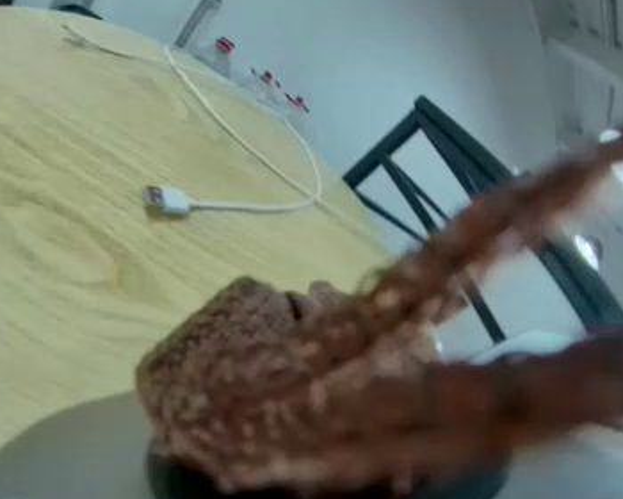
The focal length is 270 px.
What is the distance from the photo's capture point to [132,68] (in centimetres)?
19.0

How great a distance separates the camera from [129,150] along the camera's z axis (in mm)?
143

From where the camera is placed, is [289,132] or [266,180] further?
[289,132]

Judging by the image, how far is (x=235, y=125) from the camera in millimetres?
269

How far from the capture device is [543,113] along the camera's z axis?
2056mm

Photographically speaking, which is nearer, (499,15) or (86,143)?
(86,143)

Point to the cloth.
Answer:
(278, 385)

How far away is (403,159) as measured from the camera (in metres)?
2.189

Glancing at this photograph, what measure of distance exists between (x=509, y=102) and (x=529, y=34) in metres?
0.648

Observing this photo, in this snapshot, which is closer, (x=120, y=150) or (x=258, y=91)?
(x=120, y=150)

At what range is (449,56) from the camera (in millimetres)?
1547

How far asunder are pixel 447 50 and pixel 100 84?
2.223 meters

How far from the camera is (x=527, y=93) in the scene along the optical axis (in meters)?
1.855

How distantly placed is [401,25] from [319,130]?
0.941 m

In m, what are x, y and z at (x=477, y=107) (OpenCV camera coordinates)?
(1.475, -1.224, 1.931)

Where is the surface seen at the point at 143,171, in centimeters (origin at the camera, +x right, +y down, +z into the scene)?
(-10.3, -4.6, 14.4)

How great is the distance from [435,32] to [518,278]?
8.513 ft

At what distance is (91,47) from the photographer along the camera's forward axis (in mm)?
160
